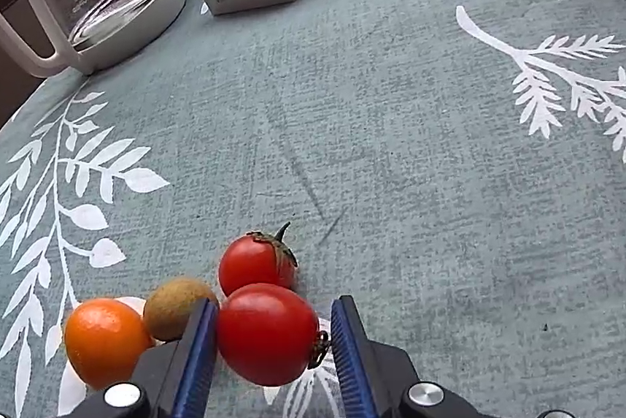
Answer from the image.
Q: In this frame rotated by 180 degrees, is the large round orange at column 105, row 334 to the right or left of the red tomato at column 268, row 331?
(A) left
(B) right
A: B
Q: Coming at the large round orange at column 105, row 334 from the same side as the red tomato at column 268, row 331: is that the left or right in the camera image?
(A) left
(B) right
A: B
